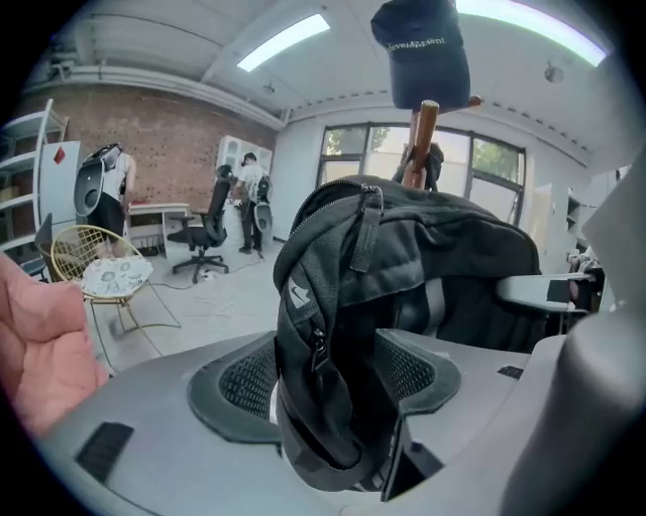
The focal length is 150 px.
Which one is more distant from the lens: the point at <243, 223> or the point at <279, 153>?
the point at <279, 153>
The point at <300, 156> or the point at <360, 151>, which one's closer?
the point at <360, 151>
Which is the closer of the two, the point at <415, 157> or the point at <257, 221>?
the point at <415, 157>
Where along the depth axis is the point at <247, 329>, counting from the camera, in m?
0.92 m
What's the straight distance from the point at <257, 221> over to the point at <415, 157>, in m?
2.42 m
Any idea how far the point at <300, 156> is from the point at <279, 153>, in m?
0.56 m
